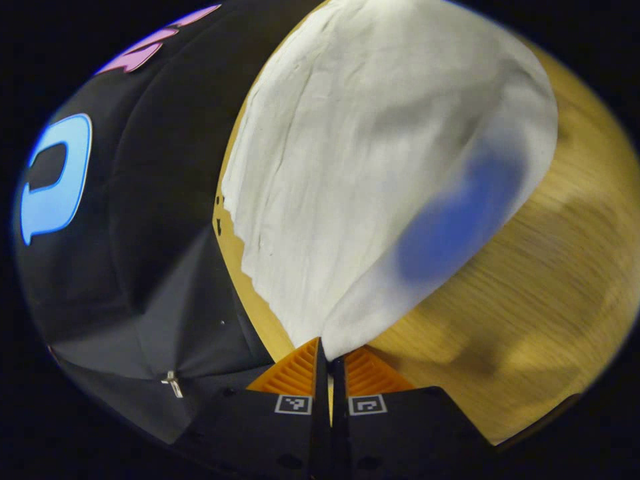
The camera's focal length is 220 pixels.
Q: I'd like the distance from the camera to point <291, 93>.
A: 7.8 inches.
Q: So is point <217, 105> further from the camera than 8 inches, would you say? True or false?
A: True.
Q: what is distance between point <424, 160> and point <201, 300>
A: 25.8 inches.
Q: depth from camera for point <201, 300>
A: 21.3 inches.
Q: Need depth of point <424, 160> from the camera.
A: 3.5 inches.
Q: Determine the distance from point <209, 286> to point <291, 93>.
A: 23.3 inches.
Q: Which has the larger depth value, point <470, 343> or point <298, 123>?
A: Point <298, 123>.
